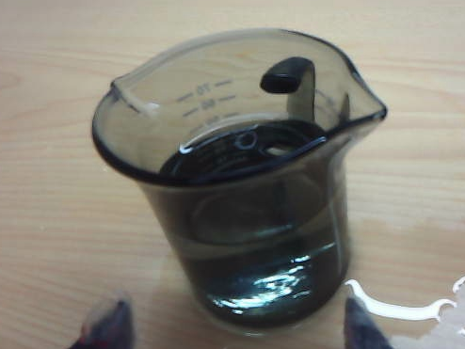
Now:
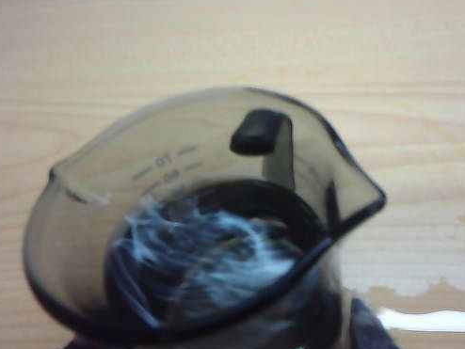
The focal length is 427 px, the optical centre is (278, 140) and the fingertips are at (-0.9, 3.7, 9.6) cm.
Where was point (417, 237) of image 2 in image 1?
[413, 185]
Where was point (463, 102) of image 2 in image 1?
out of view
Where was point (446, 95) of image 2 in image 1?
out of view
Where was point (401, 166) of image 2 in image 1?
[411, 129]
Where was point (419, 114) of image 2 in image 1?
[437, 87]
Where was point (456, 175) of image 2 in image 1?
[460, 140]
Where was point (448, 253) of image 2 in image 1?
[439, 200]
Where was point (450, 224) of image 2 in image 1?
[446, 178]
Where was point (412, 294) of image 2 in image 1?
[399, 228]
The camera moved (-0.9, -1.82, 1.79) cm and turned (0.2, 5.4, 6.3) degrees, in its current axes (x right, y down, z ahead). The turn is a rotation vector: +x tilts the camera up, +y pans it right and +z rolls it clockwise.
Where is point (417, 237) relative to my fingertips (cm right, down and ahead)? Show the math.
Match in image 1: (413, 185)
Lens distortion: small
With the camera's turn undone = (413, 185) rotated by (-0.2, -5.4, -6.3) degrees = (374, 173)
Disparity in y = 173 − 237 = -64 px
Pixels from centre = 173 − 140 = 33 px
Depth = (focal length × move down − pixels from centre × move ahead) / disparity = (427 × (-1.82) − 33 × 1.79) / (-64) = (-777.14 − 59.07) / (-64) = -836.21 / (-64) = 13.1 cm
Right of the camera = (x − centre x) × depth / focal length = (417 − 278) × 13.1 / 427 = 4.3 cm
Down from the camera = (y − centre y) × depth / focal length = (237 − 140) × 13.1 / 427 = 3.0 cm
Offset = (right, down, depth) − fingertips = (4.3, 3.0, 13.1) − (-0.9, 3.7, 9.6) = (5.2, -0.7, 3.5) cm
Between the fingers? no
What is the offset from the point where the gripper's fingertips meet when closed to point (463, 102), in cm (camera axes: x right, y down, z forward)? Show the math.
Match in image 1: out of view, so can't triangulate
Depth by eye ≈ 17.4 cm
Right of the camera = (x − centre x) × depth / focal length = (463 − 278) × 17.4 / 427 = 7.5 cm
Down from the camera = (y − centre y) × depth / focal length = (102 − 140) × 17.4 / 427 = -1.5 cm
Offset = (right, down, depth) − fingertips = (7.5, -1.5, 17.4) − (-0.9, 3.7, 9.6) = (8.4, -5.2, 7.8) cm
Between the fingers? no
